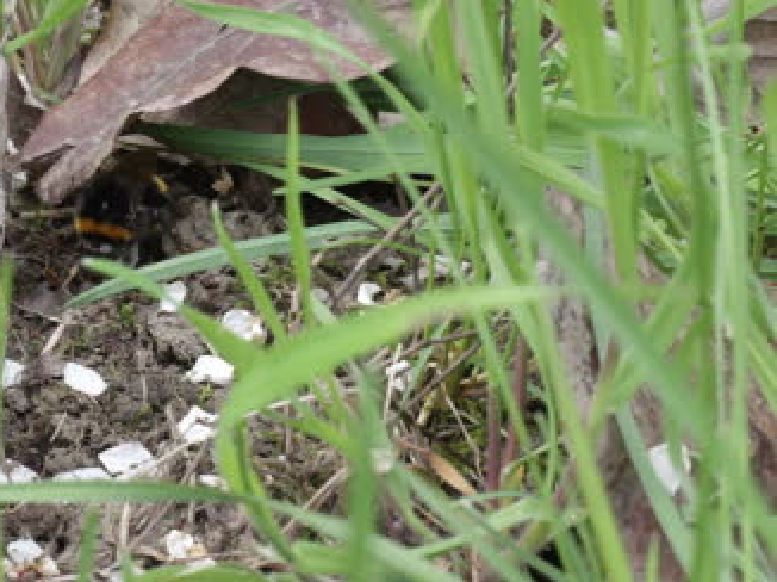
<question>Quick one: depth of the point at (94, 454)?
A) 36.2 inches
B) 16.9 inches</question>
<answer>B) 16.9 inches</answer>
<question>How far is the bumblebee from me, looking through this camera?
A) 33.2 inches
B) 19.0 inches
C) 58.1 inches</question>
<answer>B) 19.0 inches</answer>
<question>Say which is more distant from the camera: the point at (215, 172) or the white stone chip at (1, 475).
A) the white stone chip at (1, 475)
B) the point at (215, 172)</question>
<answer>B) the point at (215, 172)</answer>
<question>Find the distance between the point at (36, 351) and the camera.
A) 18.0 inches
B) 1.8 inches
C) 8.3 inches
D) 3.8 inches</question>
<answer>A) 18.0 inches</answer>
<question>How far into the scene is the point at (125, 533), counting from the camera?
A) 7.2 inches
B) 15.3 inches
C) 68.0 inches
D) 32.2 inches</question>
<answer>B) 15.3 inches</answer>
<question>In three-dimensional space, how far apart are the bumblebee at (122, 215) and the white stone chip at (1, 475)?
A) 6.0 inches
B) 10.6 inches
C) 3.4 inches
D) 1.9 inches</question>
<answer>C) 3.4 inches</answer>
